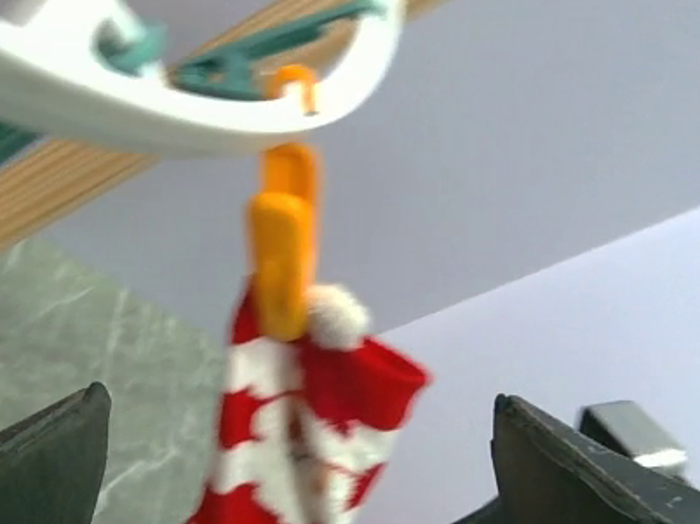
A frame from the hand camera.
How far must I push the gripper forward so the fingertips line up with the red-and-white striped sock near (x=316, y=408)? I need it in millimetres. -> Approx. 32 mm
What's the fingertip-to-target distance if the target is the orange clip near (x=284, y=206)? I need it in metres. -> Approx. 0.051 m
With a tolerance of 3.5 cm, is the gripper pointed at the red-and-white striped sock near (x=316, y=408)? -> No
